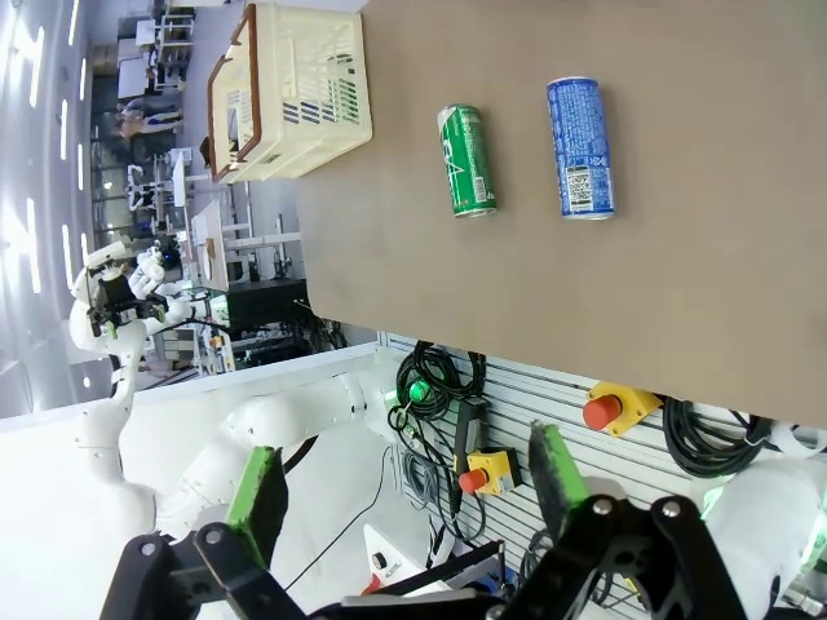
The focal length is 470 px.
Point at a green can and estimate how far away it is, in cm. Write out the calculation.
Position in the image: (468, 160)
Edges: (444, 164), (486, 156)
Size in pixels = sqrt((486 - 444)**2 + (164 - 156)**2) = 43 px
True size ~ 5.1 cm
Distance from the camera = focal length * true size / size in pixels = 470 * 5.1 / 43 = 55.7 cm
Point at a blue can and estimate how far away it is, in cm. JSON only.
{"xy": [579, 146], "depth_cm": 38.9}
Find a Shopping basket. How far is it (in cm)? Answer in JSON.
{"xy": [296, 89], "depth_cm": 66.8}
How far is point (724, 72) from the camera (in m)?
0.293
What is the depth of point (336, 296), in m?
0.986
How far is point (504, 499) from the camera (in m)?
0.853
